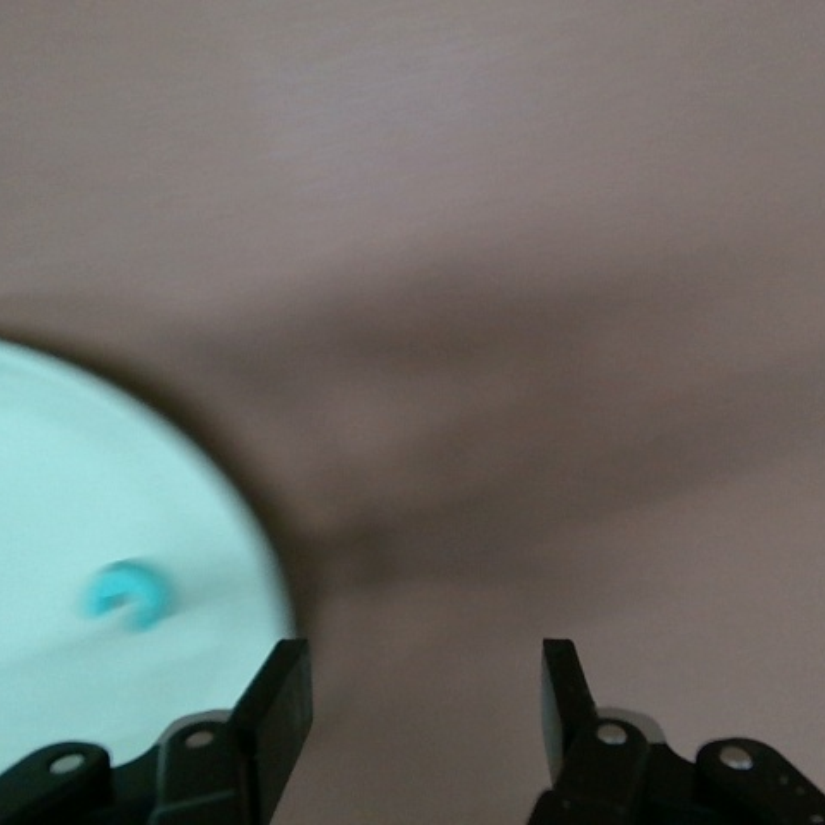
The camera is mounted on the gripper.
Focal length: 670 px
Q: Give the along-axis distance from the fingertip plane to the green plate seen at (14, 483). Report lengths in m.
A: About 0.049 meters
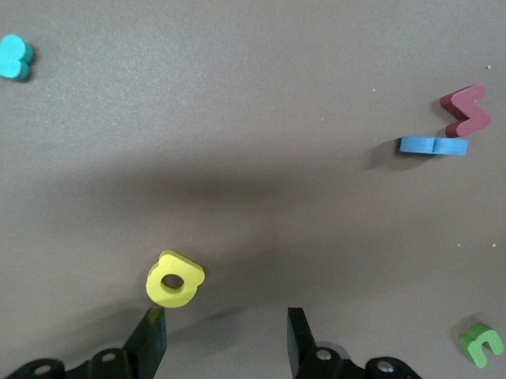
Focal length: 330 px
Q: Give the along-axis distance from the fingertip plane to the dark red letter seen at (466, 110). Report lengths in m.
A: About 0.022 meters
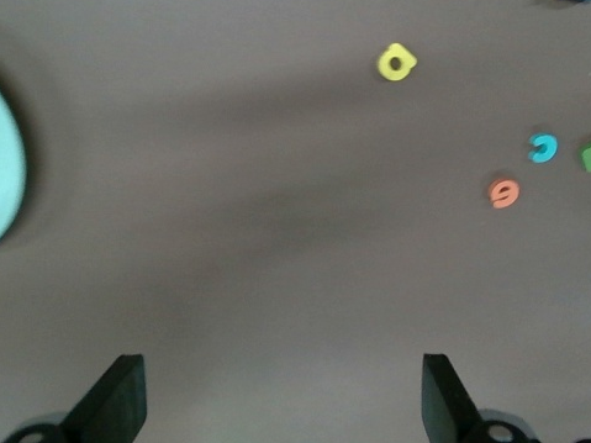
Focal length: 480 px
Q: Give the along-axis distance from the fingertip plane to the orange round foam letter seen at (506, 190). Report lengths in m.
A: About 0.267 meters
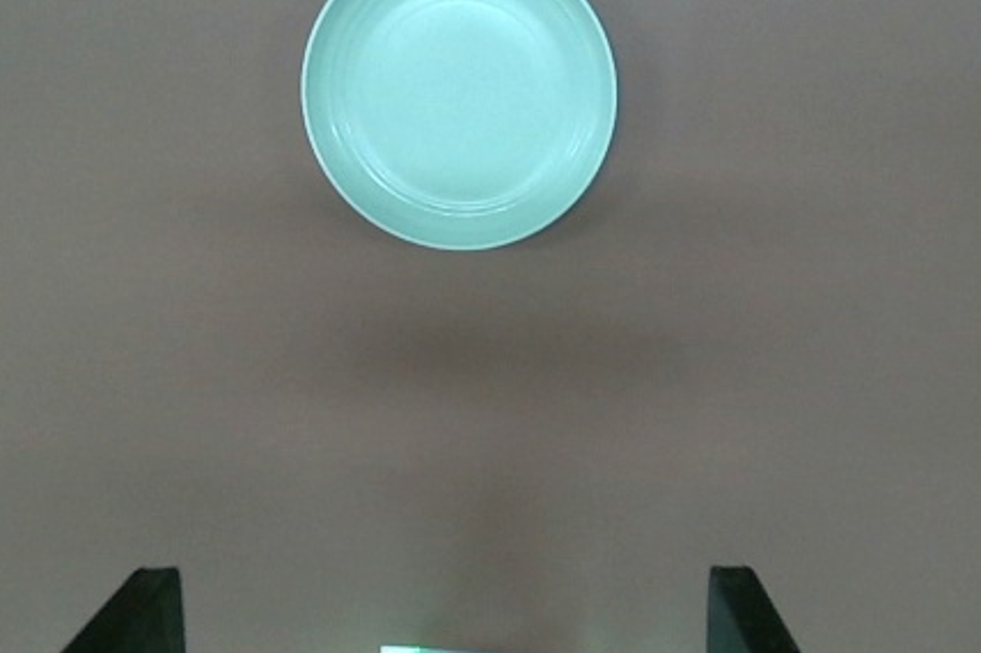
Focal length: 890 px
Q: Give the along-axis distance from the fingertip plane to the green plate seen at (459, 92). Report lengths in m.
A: About 0.425 meters
